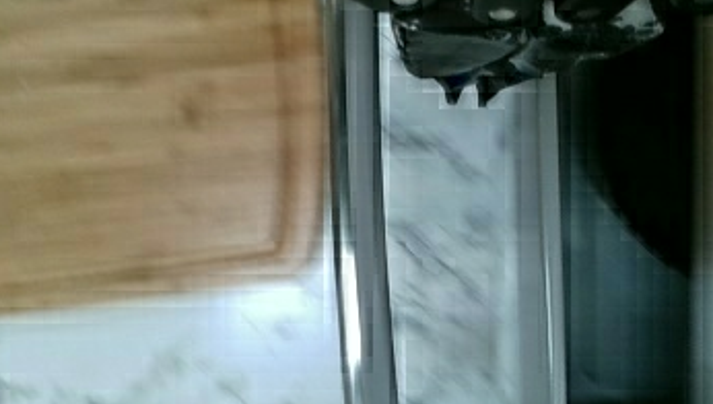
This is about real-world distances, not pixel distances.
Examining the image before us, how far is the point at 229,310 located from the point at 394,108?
158 millimetres

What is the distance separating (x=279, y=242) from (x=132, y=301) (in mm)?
100

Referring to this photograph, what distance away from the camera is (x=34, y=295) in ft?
1.208

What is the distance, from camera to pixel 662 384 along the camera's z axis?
13.50 inches

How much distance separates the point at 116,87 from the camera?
370 mm

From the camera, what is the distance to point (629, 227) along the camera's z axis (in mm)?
342

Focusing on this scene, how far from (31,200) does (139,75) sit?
9.6cm

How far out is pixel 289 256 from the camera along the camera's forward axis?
366mm

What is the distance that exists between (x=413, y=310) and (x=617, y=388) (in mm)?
118

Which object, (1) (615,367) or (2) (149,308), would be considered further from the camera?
(2) (149,308)

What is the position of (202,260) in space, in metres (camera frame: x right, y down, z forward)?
(-0.089, 0.034, 0.367)

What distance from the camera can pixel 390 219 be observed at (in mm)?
384

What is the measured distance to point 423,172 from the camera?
1.257 feet

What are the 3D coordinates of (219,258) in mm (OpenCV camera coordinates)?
(-79, 33, 367)

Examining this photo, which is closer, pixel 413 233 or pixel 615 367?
pixel 615 367

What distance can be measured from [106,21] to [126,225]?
119mm

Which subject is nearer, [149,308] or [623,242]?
[623,242]

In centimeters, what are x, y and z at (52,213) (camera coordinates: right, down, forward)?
(-17.6, 0.7, 36.9)

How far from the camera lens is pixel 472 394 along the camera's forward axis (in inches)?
14.95

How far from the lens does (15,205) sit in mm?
370

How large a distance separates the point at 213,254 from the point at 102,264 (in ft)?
0.211
